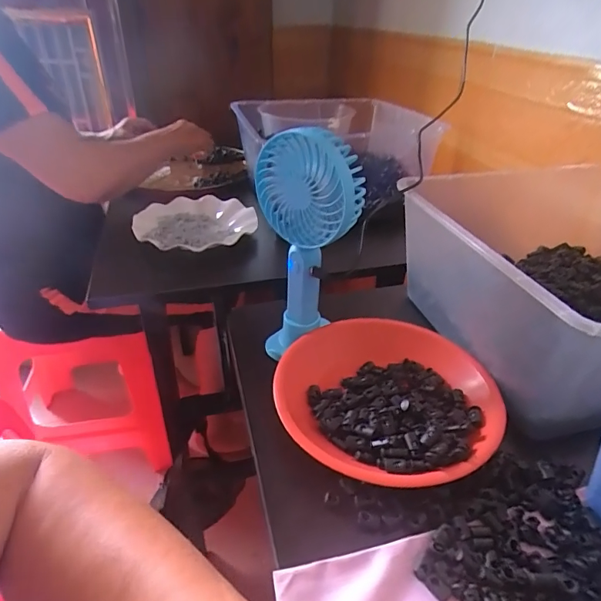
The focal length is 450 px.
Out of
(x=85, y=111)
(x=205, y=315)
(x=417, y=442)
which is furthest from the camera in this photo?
(x=85, y=111)

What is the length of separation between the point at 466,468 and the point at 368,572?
10.2 centimetres

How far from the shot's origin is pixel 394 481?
12.66 inches

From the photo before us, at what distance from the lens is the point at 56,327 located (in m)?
0.92

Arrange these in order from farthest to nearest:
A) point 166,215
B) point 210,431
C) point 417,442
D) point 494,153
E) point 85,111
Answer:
point 85,111
point 210,431
point 494,153
point 166,215
point 417,442

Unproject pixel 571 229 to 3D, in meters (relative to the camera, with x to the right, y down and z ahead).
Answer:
(0.359, -0.094, 0.590)

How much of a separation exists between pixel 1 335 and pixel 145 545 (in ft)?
3.01

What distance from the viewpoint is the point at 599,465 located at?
305mm

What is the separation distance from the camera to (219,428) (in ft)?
4.03

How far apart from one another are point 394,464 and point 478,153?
2.357 feet

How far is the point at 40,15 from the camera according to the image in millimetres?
1076

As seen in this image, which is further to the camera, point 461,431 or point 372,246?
point 372,246

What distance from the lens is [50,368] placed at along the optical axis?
150.8 cm

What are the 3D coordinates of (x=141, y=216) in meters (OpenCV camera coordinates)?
(-0.242, -0.128, 0.677)

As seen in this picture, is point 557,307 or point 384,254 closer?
point 557,307

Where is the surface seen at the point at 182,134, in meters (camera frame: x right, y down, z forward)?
(-0.229, -0.322, 0.863)

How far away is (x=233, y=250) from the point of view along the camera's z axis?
0.65 meters

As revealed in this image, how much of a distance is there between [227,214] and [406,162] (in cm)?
33.5

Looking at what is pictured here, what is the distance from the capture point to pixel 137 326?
96.9 cm

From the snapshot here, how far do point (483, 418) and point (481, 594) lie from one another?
0.14 m

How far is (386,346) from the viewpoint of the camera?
46.1 centimetres

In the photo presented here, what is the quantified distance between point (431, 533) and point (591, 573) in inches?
3.88

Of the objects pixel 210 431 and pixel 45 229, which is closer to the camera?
pixel 45 229
